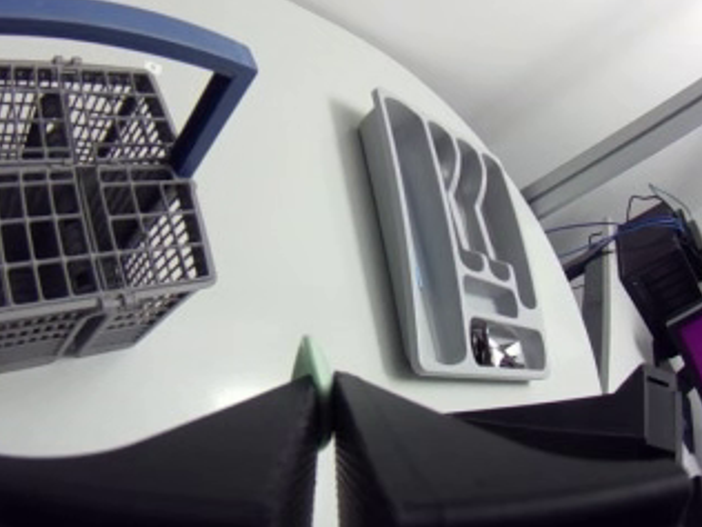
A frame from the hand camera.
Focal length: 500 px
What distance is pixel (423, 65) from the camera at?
35.4 in

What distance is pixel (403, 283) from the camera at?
20.5 in

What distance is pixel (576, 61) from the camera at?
36.8 in

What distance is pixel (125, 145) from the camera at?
10.1 in

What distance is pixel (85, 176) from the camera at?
8.9 in

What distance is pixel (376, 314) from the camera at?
20.1 in

